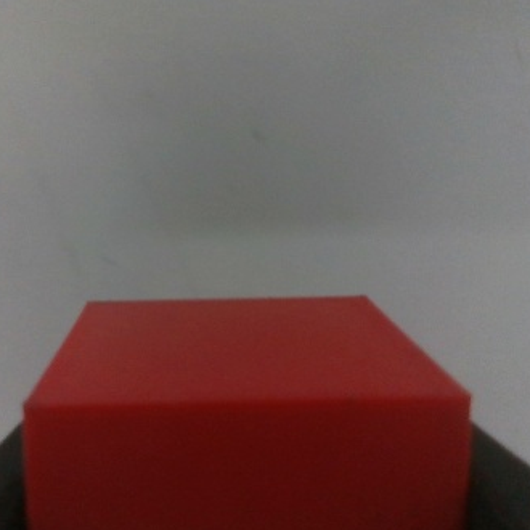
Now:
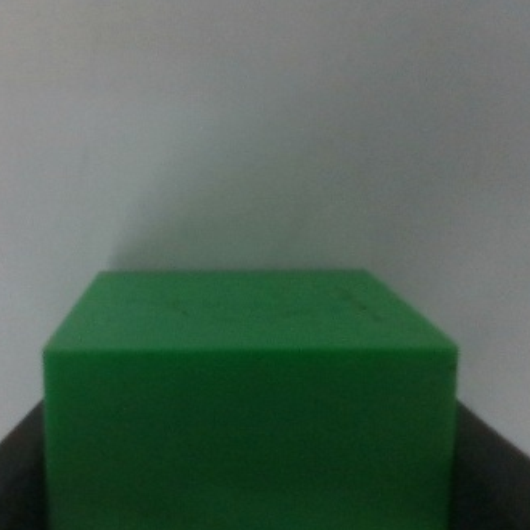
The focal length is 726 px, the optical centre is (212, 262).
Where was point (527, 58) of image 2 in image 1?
out of view
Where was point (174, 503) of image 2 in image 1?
out of view
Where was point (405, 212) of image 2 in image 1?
out of view
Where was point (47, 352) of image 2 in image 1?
moved
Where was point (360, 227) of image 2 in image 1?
out of view
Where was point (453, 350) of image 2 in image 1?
moved
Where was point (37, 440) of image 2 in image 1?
on the gripper
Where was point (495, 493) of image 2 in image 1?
on the gripper
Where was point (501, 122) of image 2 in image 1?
out of view
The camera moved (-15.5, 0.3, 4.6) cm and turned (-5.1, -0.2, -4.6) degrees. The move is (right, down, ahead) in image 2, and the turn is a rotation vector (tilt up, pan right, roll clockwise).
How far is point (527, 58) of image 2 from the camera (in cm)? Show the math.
Same point in image 1: out of view, so can't triangulate
Depth by eye ≈ 14.0 cm
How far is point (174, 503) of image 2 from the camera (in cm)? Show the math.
Same point in image 1: out of view, so can't triangulate
Depth by eye ≈ 9.0 cm
